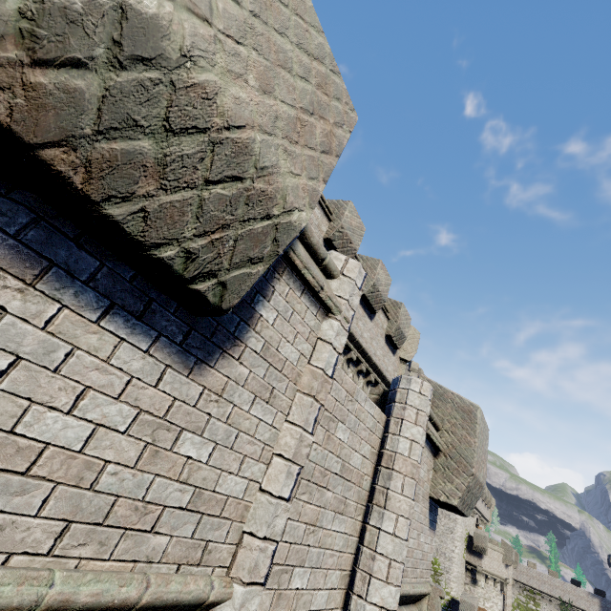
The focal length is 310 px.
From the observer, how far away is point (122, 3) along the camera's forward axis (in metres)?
1.02

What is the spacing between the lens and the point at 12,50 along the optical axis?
0.91m

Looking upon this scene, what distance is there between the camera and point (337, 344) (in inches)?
110

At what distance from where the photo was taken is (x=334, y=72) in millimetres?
2008

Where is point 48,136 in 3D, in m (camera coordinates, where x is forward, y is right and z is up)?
(1.01, -0.85, 0.56)

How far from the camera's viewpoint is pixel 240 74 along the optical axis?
1.37 meters

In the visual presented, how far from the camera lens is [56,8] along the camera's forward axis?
3.08 feet

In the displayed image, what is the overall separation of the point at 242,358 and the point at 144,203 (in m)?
1.12

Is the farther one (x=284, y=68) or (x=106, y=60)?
(x=284, y=68)

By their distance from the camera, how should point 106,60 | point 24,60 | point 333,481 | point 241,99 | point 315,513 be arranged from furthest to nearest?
point 333,481
point 315,513
point 241,99
point 106,60
point 24,60

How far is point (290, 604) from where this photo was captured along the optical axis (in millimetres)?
3045

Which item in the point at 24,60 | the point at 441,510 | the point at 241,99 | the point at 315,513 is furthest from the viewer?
the point at 441,510

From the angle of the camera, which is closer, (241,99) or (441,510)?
(241,99)

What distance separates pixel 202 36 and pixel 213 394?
5.69ft

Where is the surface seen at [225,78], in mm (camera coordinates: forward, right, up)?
(1302, -340, 966)

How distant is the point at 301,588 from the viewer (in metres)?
3.18

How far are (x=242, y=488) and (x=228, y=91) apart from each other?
224 cm

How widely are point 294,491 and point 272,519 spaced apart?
244 millimetres

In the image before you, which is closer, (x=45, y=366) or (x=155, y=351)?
(x=45, y=366)

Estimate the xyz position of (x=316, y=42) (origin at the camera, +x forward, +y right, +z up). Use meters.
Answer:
(1.85, 0.07, 1.59)

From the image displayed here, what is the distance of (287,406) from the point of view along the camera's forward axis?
238 cm

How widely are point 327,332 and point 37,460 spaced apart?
2.02 meters

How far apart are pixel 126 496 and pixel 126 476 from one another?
10 cm
